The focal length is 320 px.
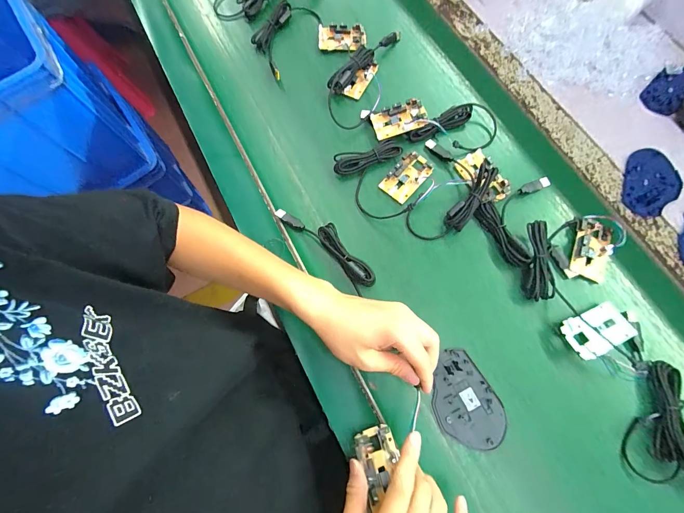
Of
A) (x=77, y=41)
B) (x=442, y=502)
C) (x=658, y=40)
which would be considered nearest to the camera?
(x=442, y=502)

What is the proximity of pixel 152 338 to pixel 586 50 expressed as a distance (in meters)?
0.726

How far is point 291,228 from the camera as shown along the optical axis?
440mm

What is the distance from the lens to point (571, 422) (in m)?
0.362

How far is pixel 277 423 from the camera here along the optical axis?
1.168 feet

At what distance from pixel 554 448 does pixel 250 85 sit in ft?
2.162

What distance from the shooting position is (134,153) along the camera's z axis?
35.90 inches

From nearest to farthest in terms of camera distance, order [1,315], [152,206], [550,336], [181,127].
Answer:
[1,315], [152,206], [550,336], [181,127]

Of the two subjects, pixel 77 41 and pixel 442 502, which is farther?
pixel 77 41

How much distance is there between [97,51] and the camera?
4.231 feet

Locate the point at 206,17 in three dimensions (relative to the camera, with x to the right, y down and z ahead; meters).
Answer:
(-0.253, -0.446, 0.590)

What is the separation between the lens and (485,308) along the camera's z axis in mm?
405

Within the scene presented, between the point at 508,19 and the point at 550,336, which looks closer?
the point at 550,336

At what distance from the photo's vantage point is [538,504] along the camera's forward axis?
337 millimetres

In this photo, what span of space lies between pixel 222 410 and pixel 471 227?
36.6 cm

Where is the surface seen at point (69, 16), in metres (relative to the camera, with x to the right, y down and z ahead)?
(-1.019, -0.899, 1.182)

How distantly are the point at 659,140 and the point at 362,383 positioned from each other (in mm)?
564

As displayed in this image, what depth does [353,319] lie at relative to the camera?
0.309 m

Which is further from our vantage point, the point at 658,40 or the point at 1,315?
the point at 658,40

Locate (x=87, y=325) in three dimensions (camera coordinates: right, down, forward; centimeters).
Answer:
(-18.1, 4.9, 22.5)

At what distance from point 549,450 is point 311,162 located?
467 millimetres

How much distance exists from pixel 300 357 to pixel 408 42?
53.7 cm

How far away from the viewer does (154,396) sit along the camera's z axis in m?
0.234
